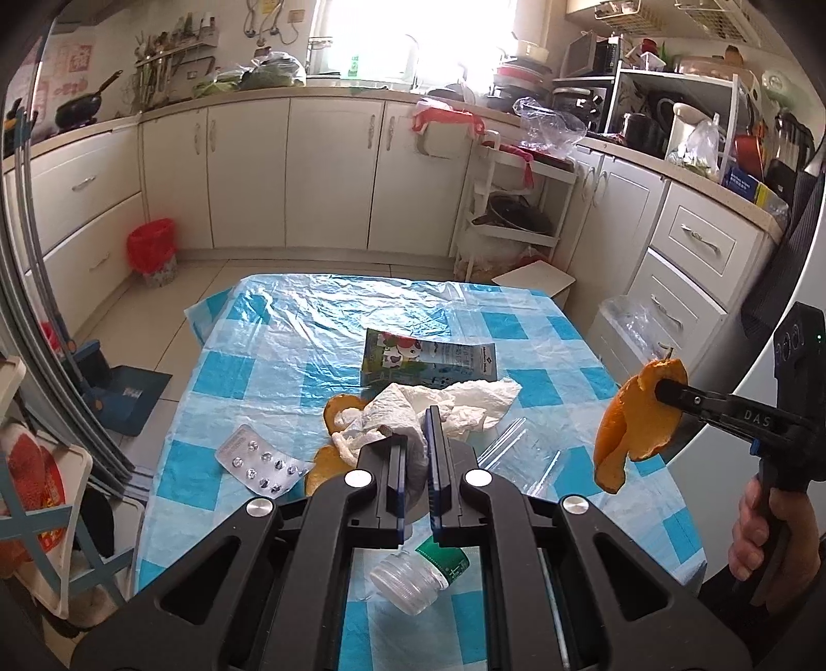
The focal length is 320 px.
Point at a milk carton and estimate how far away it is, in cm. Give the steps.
Location: (429, 357)
Endpoints: (363, 357), (495, 362)
Apparent size = √((495 − 363)² + (362 − 357)²) = 132 px
Actual size ≈ 11.9 cm
Depth = focal length × actual size / apparent size = 320 × 11.9 / 132 = 28.8 cm
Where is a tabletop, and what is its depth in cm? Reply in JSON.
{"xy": [289, 362], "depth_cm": 31.3}
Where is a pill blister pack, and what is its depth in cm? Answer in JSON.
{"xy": [261, 460], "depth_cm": 22.0}
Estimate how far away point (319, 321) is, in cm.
37.1
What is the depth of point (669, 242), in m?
0.624
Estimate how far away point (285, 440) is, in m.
0.242
